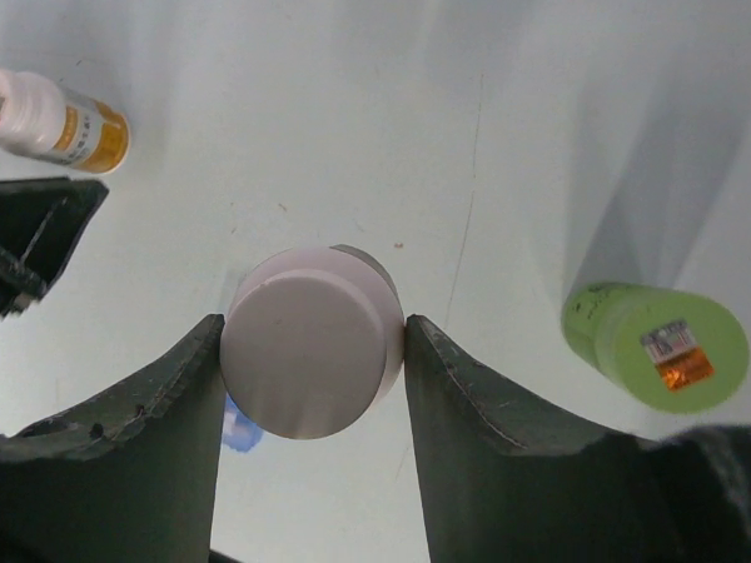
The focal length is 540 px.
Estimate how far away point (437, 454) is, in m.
0.101
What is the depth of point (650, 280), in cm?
30.8
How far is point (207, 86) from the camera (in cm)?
37.1
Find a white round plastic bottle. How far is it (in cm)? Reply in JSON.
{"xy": [49, 124], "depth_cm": 30.7}
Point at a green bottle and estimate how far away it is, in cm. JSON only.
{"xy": [661, 338], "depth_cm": 21.1}
